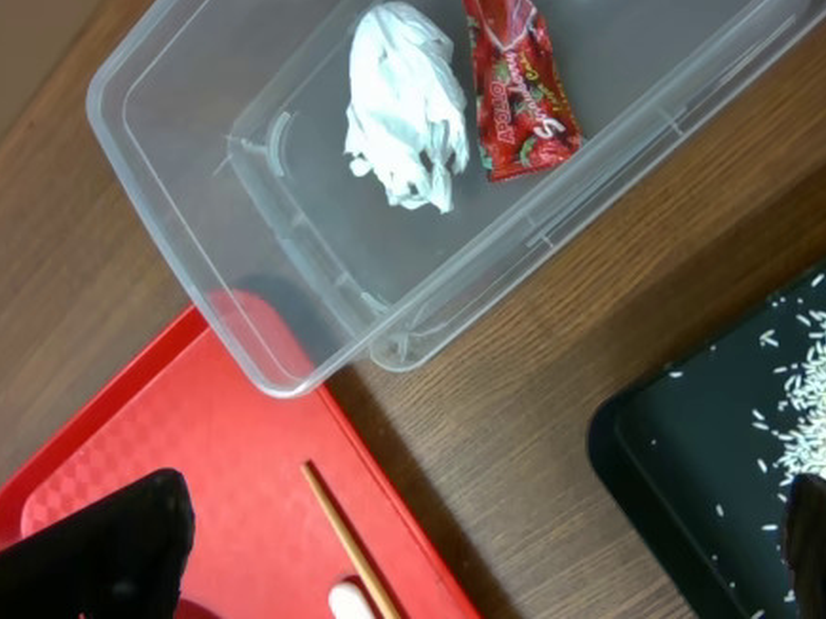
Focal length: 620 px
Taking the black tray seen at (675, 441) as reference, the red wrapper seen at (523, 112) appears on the left side in the photo.
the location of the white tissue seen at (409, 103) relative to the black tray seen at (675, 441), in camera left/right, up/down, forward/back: 133 millimetres left, 171 millimetres up and 10 millimetres forward
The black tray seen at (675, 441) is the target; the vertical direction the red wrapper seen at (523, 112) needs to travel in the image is down.
